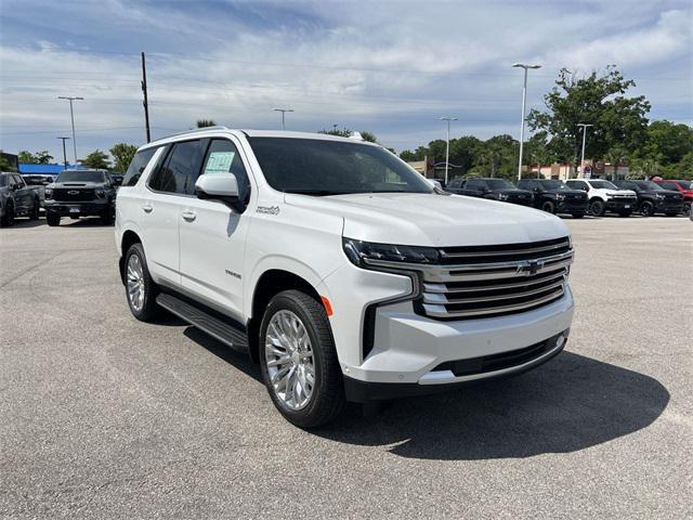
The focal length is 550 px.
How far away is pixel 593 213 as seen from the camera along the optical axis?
88.9 feet

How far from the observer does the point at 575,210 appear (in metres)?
24.8

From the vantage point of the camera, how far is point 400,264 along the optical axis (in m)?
2.87

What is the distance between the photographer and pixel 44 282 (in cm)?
816

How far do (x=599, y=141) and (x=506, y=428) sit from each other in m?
59.1

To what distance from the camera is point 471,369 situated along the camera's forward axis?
3.04 m

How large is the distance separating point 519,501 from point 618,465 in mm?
756

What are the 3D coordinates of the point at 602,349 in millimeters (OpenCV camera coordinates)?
(2397, 836, 5148)

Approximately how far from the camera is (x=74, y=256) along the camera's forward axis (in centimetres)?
1091

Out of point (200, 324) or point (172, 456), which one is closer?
point (172, 456)

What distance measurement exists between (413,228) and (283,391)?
142 centimetres

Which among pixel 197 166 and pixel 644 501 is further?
pixel 197 166

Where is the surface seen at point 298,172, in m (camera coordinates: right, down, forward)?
(-0.36, -0.66, 4.14)

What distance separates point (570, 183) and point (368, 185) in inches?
1041

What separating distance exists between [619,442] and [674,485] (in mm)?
485

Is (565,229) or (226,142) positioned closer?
(565,229)

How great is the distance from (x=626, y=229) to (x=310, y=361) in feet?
63.0

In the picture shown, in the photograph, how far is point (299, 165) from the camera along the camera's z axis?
13.9 feet

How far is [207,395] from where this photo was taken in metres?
3.96

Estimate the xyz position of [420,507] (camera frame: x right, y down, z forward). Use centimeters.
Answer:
(36, 119, 265)

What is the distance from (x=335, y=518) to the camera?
8.41ft

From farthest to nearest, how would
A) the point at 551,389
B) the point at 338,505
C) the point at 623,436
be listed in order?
the point at 551,389, the point at 623,436, the point at 338,505

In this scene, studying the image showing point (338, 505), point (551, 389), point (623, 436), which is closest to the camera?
point (338, 505)
